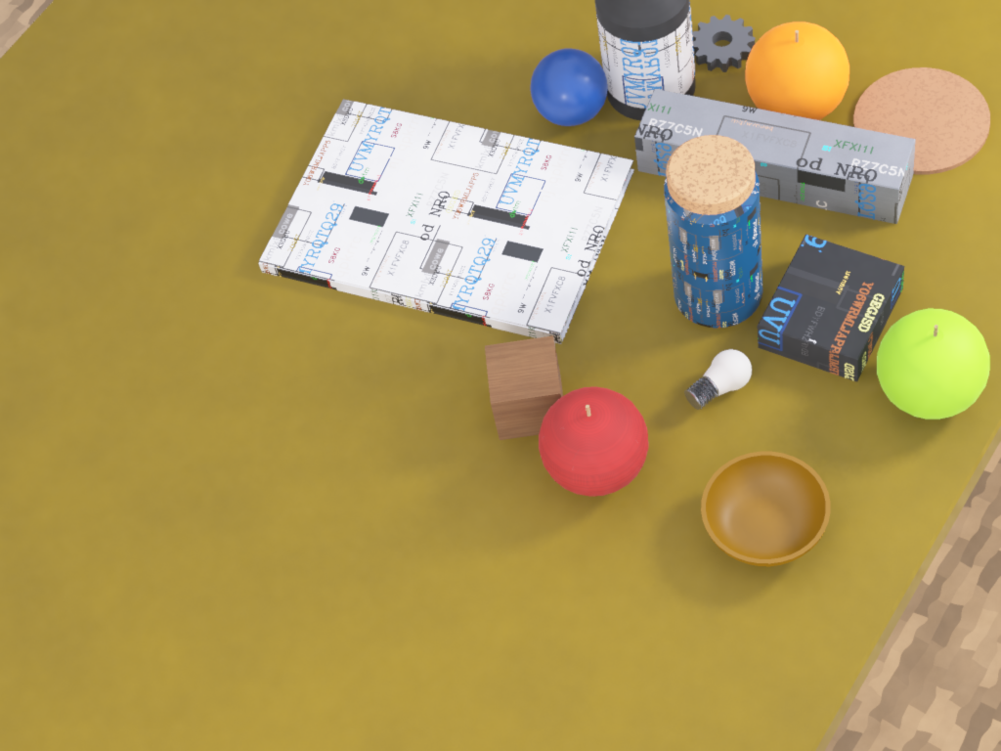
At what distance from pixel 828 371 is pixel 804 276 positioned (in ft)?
0.221

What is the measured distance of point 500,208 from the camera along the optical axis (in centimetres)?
149.5

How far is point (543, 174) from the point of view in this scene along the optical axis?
4.944 feet

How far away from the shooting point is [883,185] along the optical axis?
1427 mm

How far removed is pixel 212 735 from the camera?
1.308 metres

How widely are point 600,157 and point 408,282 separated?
0.171 metres

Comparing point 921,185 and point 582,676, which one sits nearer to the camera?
point 582,676

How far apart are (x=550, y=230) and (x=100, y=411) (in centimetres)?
34.3

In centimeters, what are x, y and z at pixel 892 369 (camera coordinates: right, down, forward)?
(25.2, -0.4, 133.3)

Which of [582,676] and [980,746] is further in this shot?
[980,746]

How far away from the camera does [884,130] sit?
149.9 centimetres

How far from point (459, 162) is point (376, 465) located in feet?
0.834

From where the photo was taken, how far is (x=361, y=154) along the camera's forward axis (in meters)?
1.539

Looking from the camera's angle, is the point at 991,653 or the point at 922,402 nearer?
the point at 922,402

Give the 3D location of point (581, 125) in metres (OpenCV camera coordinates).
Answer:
(0.060, -0.186, 1.543)

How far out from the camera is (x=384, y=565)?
135.9cm

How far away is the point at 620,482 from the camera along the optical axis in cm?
133.4

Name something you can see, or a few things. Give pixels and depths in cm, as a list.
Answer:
- bowl (765, 508): 134.2 cm
